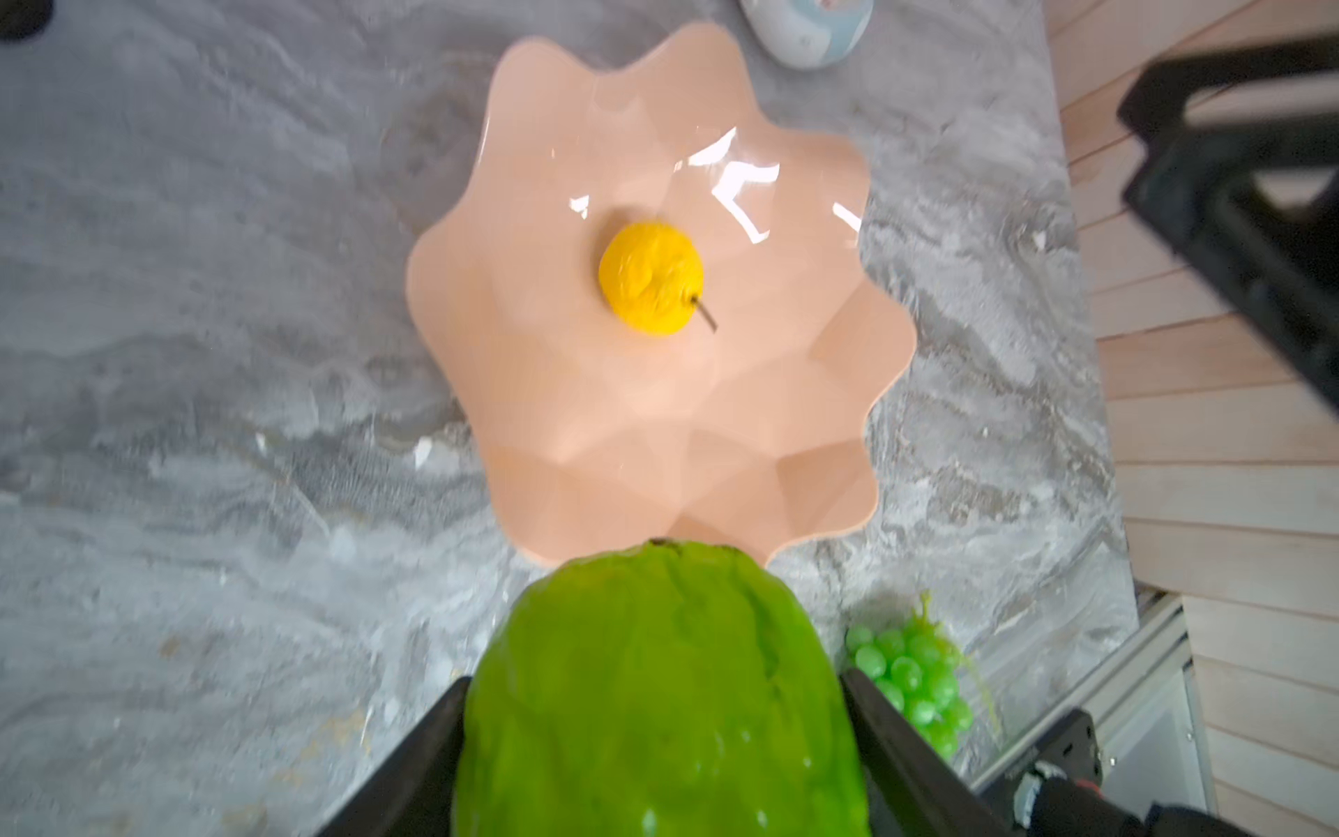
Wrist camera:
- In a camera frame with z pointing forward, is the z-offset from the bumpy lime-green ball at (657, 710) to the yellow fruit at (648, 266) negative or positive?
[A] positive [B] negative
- [A]
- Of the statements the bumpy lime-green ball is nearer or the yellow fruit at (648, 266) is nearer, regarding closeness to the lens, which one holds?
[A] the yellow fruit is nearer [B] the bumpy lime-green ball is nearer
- [B]
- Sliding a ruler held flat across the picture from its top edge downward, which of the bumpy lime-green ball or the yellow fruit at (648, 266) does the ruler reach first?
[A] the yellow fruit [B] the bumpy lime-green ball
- [A]
